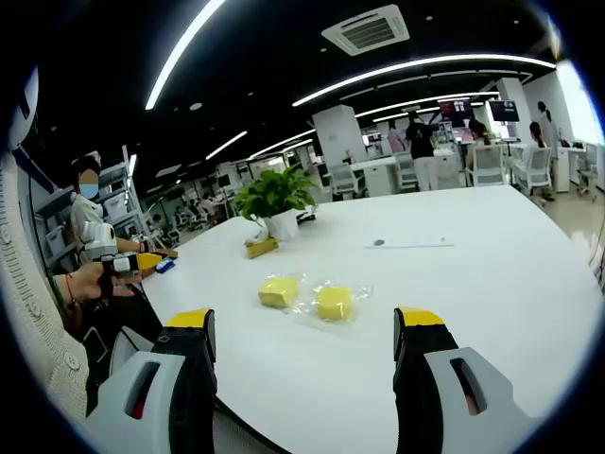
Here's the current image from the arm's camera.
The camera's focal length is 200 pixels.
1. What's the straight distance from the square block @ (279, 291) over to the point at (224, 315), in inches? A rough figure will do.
7 inches.
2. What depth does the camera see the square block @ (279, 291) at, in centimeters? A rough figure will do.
45 centimeters.
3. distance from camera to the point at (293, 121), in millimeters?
5173 millimeters.
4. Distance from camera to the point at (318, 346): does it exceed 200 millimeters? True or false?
True.
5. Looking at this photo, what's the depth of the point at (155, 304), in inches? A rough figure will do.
24 inches.
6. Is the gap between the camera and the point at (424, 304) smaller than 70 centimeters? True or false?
True.
